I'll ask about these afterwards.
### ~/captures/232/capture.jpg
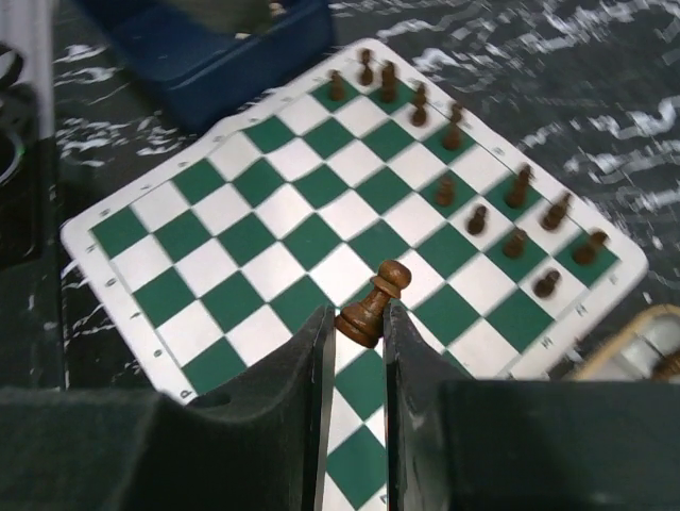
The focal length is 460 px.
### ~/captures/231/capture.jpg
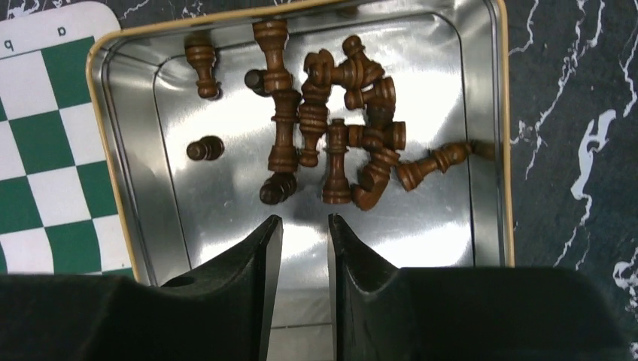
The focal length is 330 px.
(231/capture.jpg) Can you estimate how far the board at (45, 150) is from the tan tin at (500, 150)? 27.0 cm.
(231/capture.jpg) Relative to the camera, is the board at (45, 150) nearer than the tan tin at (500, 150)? No.
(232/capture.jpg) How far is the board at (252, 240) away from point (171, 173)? 10.2 cm.
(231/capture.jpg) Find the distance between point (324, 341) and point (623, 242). 19.6 cm.
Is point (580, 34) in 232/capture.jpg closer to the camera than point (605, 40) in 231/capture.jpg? No.
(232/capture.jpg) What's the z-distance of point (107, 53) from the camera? 49.1 cm.
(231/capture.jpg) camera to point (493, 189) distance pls 16.1 cm.
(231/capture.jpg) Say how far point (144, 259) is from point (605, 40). 27.4 cm.
